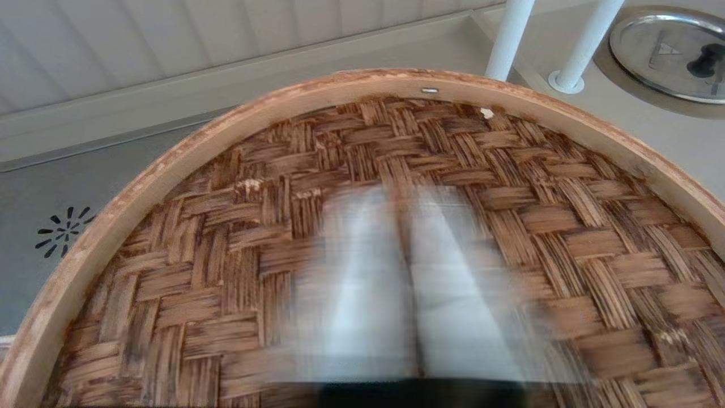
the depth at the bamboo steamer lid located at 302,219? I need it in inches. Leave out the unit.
5.9

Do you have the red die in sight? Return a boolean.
False

